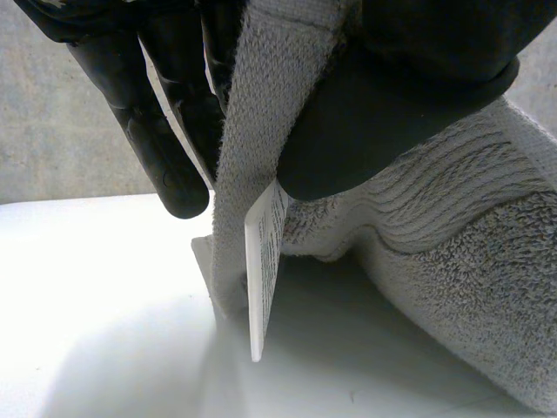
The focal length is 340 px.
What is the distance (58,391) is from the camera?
20.8 cm

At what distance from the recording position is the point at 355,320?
0.870ft

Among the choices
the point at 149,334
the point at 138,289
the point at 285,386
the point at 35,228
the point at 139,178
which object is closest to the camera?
the point at 285,386

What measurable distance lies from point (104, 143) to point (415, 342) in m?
0.575

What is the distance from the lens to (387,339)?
244 mm

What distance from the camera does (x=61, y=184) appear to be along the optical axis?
23.38 inches

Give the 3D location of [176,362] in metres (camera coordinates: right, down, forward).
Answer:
(-0.070, 0.102, 0.230)

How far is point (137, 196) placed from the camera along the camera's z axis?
2.035ft

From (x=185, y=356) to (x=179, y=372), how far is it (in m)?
0.014

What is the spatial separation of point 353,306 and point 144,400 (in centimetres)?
16.6

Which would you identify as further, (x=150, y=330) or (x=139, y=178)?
(x=139, y=178)

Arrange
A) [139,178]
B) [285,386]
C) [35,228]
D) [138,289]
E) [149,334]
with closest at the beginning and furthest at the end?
[285,386] < [149,334] < [138,289] < [35,228] < [139,178]

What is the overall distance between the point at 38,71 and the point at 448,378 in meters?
0.669

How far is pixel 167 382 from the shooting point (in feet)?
0.701

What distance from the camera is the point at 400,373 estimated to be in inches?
8.52

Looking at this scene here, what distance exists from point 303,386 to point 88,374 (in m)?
0.140

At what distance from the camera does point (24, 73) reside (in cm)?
53.1

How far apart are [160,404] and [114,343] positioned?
0.073 m

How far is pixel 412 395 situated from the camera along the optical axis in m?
0.201

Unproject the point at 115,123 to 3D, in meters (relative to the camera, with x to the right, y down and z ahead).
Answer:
(-0.283, -0.153, 0.587)

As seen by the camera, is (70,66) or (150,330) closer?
(150,330)

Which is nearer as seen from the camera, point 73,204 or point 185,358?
point 185,358

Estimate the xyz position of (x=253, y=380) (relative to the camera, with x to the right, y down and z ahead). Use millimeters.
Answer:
(-16, 106, 212)
